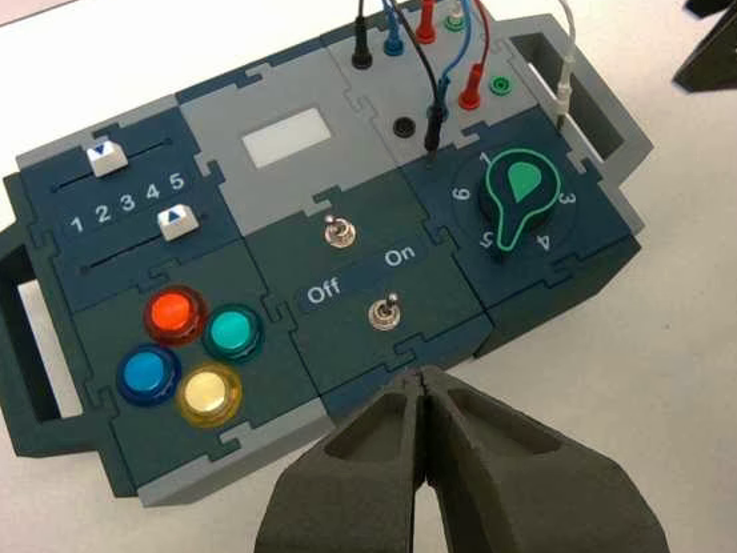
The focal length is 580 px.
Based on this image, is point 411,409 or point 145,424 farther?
point 145,424

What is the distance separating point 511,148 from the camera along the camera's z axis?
346mm

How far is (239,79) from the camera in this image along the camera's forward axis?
1.192ft

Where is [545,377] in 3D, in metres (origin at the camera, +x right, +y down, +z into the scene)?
(0.120, 0.069, 0.385)

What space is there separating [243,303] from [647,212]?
0.31 m

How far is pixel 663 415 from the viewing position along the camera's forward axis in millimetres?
376

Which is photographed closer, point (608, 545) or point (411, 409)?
point (608, 545)

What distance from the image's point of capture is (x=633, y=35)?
487 millimetres

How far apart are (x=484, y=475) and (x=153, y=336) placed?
10.05 inches

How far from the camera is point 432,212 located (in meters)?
0.33

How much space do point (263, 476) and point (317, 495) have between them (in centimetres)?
30.7

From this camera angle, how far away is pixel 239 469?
1.037 feet

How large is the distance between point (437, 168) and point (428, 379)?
23.2 cm

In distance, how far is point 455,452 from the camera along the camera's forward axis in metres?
0.10

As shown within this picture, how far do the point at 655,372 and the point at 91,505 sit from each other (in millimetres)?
377

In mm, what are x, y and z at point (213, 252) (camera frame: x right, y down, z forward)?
(-85, -13, 323)

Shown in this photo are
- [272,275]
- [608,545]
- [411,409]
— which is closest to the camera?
[608,545]

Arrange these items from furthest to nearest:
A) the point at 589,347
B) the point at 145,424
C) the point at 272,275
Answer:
1. the point at 589,347
2. the point at 272,275
3. the point at 145,424

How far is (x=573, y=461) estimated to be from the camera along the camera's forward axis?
3.31 inches

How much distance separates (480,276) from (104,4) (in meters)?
0.41

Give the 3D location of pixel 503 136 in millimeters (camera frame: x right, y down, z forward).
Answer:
(82, -84, 349)

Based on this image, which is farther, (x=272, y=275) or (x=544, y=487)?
(x=272, y=275)

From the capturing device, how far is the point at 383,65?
1.204ft
